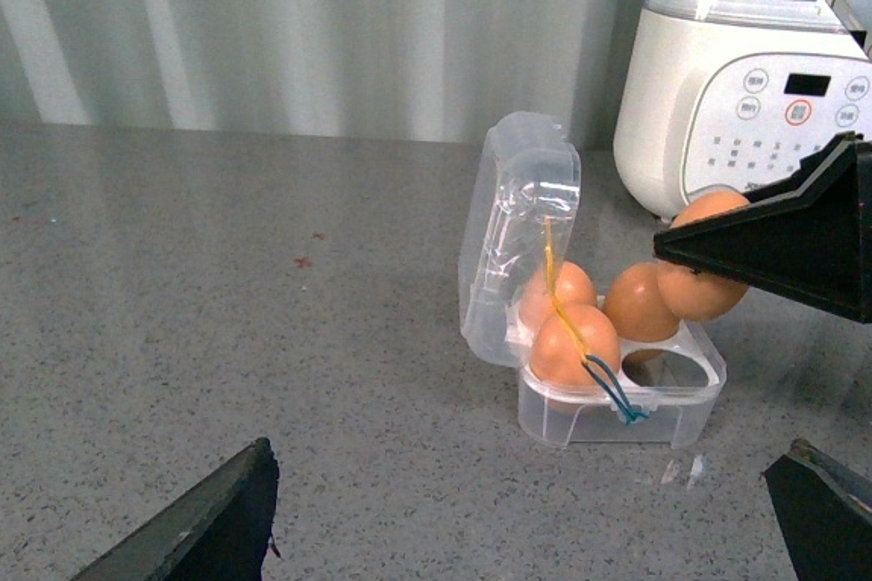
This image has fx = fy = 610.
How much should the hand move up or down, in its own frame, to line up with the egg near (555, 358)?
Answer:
0.076 meters down
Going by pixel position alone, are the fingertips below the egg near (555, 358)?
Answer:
yes
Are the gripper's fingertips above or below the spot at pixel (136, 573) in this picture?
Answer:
above
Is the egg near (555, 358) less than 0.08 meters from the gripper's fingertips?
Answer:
no
